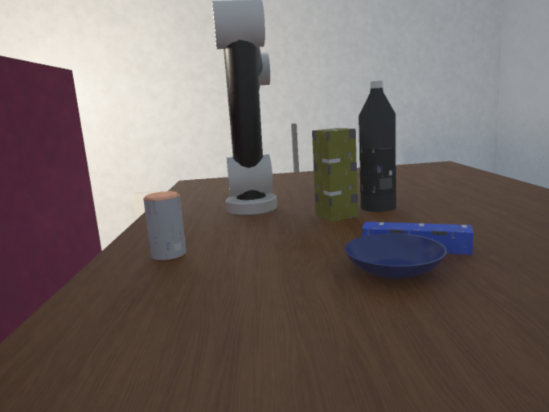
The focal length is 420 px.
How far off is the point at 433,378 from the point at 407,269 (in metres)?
0.204

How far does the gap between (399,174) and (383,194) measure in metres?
0.530

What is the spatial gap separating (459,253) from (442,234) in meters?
0.042

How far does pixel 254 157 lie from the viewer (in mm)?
1065

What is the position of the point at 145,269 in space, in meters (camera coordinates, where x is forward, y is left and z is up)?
(0.755, 0.229, -0.113)

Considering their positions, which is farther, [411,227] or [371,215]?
[371,215]

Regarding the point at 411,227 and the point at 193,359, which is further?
the point at 411,227

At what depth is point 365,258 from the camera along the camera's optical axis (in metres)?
0.709

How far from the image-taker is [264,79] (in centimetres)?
135.4

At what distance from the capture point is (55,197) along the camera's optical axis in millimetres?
1420

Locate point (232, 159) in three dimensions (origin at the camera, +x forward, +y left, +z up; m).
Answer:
(1.089, 0.108, 0.121)

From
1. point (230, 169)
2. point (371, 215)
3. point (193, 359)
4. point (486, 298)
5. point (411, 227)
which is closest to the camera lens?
point (193, 359)

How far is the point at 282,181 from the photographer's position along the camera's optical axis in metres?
1.541

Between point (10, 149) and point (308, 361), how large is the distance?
112.0cm

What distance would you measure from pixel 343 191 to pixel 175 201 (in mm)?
393

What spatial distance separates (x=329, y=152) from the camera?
3.070 feet

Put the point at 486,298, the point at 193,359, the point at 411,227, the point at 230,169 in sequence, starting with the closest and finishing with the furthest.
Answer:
1. the point at 193,359
2. the point at 486,298
3. the point at 411,227
4. the point at 230,169

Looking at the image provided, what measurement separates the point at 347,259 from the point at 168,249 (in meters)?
0.327

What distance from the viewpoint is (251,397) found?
403 millimetres

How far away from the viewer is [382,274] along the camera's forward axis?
619mm

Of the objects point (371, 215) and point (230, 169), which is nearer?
point (371, 215)

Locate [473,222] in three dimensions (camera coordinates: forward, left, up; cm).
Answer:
(89.8, -42.4, -3.4)

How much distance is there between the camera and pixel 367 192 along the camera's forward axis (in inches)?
40.61
